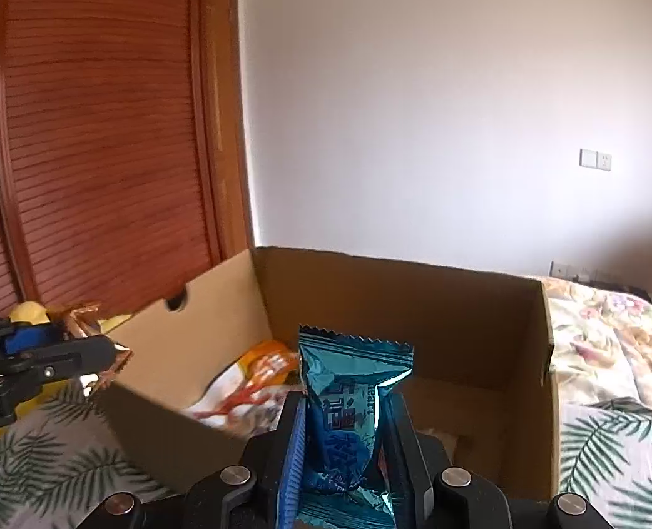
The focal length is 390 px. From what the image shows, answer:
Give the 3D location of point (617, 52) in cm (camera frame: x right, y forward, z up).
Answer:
(136.8, 125.0, 107.8)

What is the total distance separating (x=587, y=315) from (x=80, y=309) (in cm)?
119.2

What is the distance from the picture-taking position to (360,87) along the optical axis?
1.897 metres

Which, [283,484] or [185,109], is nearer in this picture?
[283,484]

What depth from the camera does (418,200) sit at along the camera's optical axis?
199.2 centimetres

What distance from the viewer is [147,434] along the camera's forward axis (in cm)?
21.5

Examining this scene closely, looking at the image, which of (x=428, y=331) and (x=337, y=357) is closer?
(x=337, y=357)

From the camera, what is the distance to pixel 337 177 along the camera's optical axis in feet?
7.030

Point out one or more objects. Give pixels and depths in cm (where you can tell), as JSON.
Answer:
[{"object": "blue foil snack packet", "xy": [350, 406], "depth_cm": 10.6}, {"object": "open cardboard box", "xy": [535, 340]}, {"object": "wooden wardrobe", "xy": [59, 127], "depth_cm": 73.5}]

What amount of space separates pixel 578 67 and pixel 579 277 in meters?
1.093

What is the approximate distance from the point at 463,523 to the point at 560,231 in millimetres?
2031

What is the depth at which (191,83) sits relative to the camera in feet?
3.666

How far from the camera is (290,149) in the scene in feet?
7.228

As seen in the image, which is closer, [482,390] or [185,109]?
[482,390]

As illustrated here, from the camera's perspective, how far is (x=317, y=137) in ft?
6.907

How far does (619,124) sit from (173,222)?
1.981 m

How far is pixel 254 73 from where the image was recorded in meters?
2.108

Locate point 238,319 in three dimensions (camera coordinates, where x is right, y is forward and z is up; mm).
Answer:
(-94, 402, -58)
